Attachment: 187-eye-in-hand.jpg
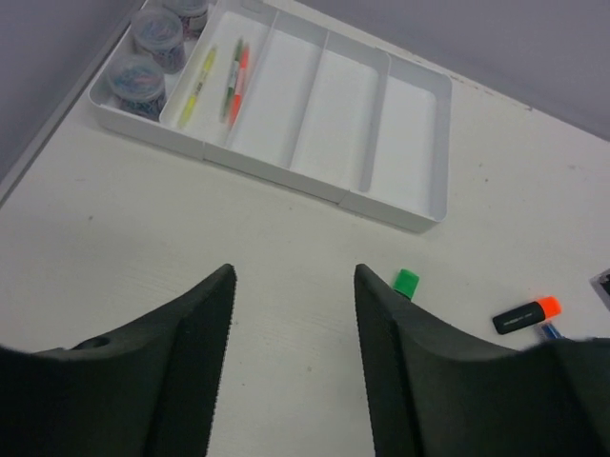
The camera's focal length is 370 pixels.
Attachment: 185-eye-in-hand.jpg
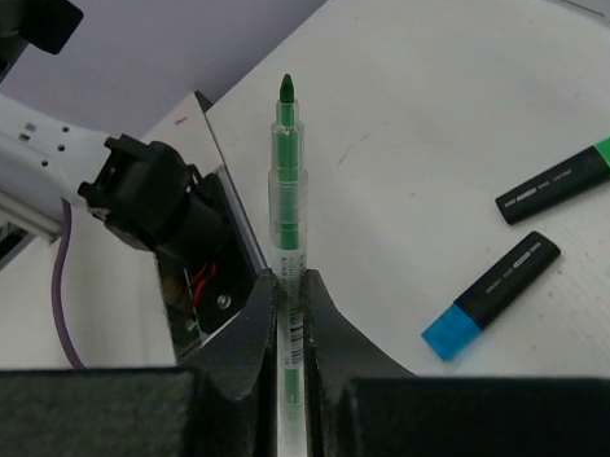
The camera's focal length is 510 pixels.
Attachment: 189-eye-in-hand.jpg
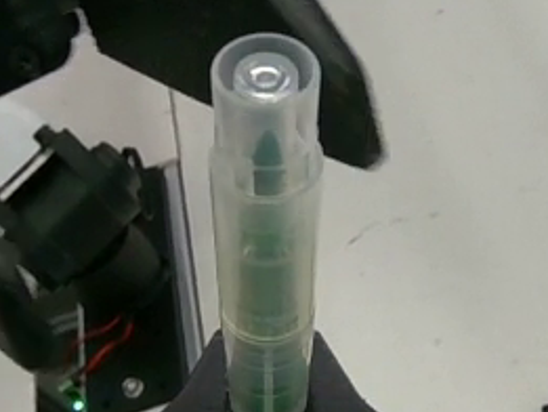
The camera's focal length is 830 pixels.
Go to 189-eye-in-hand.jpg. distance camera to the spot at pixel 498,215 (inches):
21.0
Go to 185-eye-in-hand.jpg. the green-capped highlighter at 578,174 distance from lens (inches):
13.3
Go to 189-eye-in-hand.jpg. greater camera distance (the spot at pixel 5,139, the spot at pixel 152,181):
spot at pixel 152,181
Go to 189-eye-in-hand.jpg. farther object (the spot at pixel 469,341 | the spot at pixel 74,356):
spot at pixel 74,356
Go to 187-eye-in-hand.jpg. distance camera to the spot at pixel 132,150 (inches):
17.2
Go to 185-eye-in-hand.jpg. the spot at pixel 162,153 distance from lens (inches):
17.4
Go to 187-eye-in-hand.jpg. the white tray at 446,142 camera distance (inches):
21.3
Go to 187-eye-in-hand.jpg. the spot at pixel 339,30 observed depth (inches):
24.2
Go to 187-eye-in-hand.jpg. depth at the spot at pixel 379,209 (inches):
18.5
